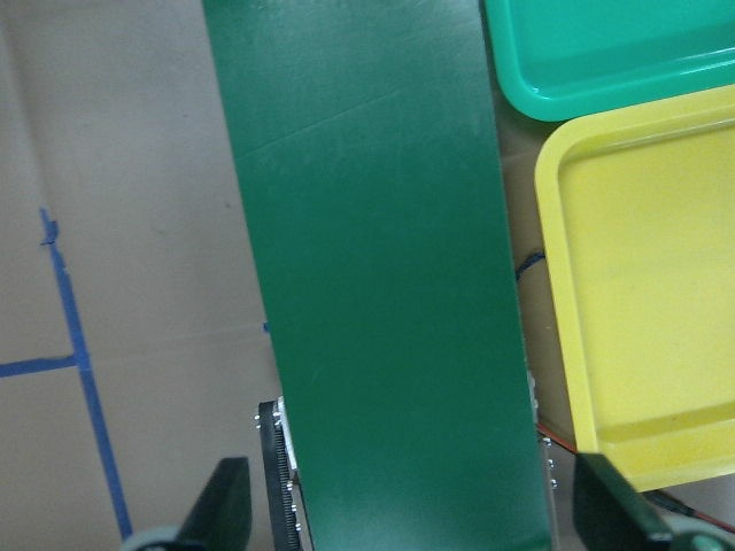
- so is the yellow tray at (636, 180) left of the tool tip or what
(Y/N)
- N
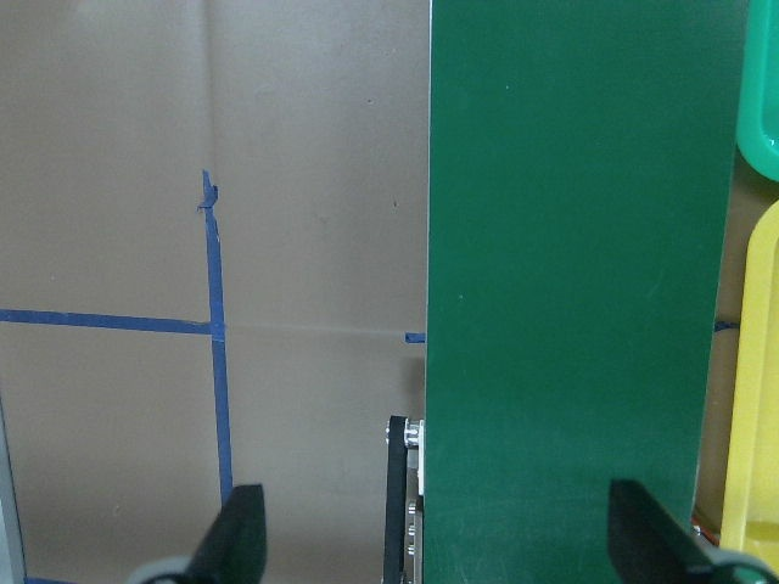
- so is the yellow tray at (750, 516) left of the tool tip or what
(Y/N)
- N
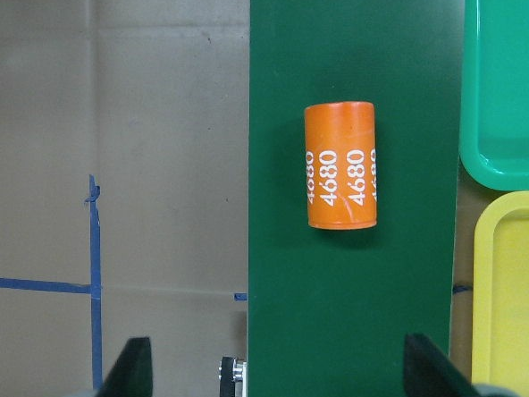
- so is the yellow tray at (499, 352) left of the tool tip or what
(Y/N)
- N
